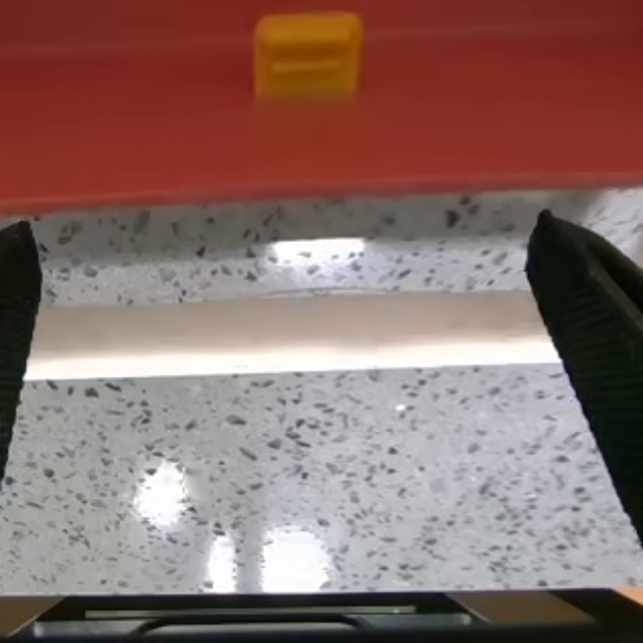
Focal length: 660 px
**Question:** What's the depth of the small yellow clip at (309, 43) in this frame? Measure in centimetres. No need to be exact. Digits only.
**Answer:** 9

**Question:** how wide is the small yellow clip at (309, 43), more than 3 centimeters? True or false?
**Answer:** false

